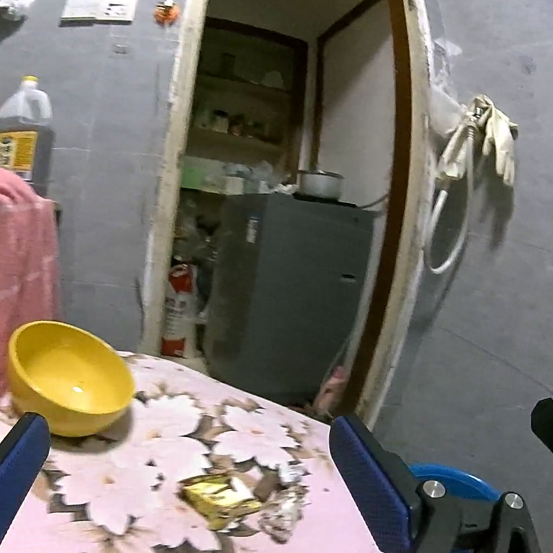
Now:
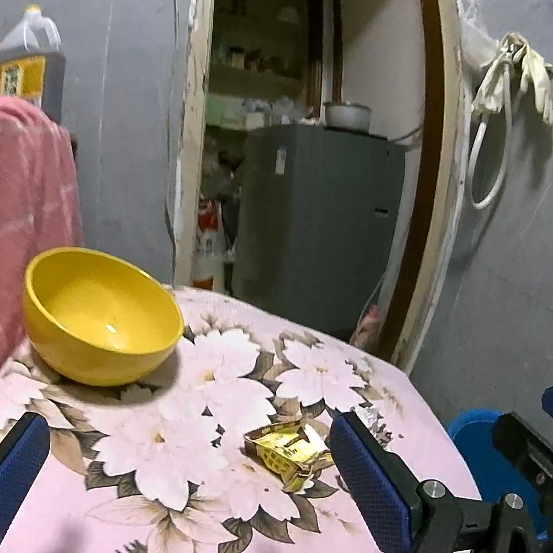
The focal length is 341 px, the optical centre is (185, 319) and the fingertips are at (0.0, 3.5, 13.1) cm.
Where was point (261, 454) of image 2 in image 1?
[191, 499]
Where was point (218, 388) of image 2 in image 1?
[162, 444]
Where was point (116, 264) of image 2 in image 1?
[84, 336]
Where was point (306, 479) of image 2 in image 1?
[229, 520]
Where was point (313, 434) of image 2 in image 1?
[240, 485]
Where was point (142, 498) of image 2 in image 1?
[91, 523]
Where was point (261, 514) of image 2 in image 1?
[185, 544]
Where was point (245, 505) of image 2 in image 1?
[173, 536]
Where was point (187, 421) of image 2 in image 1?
[133, 469]
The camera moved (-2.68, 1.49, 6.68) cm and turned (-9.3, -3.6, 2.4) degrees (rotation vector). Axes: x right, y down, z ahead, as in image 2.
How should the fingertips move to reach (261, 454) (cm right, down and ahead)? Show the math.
Same point in image 1: (191, 499)
Lens distortion: too large to triangulate
Depth by eye ≈ 23.6 cm
Right of the camera ≈ 5.6 cm
Down from the camera ≈ 10.1 cm
From the fingertips = (right, down, depth) - fingertips = (5.6, 10.1, 23.6) - (0.0, 3.5, 13.1) = (5.6, 6.6, 10.5) cm
Would the fingertips close on that exact spot? no
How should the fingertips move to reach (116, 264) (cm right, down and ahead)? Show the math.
Same point in image 1: (84, 336)
Lens distortion: too large to triangulate
Depth by eye ≈ 32.7 cm
Right of the camera ≈ -6.9 cm
Down from the camera ≈ -5.4 cm
From the fingertips = (right, down, depth) - fingertips = (-6.9, -5.4, 32.7) - (0.0, 3.5, 13.1) = (-6.9, -8.9, 19.6) cm
Would the fingertips close on that exact spot? no
